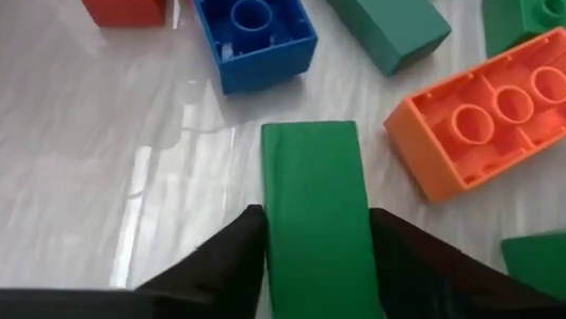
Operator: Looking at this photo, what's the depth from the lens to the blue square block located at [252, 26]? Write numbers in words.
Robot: twelve centimetres
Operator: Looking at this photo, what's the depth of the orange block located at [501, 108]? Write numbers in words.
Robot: eleven centimetres
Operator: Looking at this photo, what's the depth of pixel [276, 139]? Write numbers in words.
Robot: ten centimetres
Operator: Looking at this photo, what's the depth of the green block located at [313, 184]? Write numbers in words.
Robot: ten centimetres
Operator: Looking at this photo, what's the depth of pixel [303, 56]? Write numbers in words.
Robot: eleven centimetres
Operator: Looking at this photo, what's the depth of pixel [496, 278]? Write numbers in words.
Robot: six centimetres
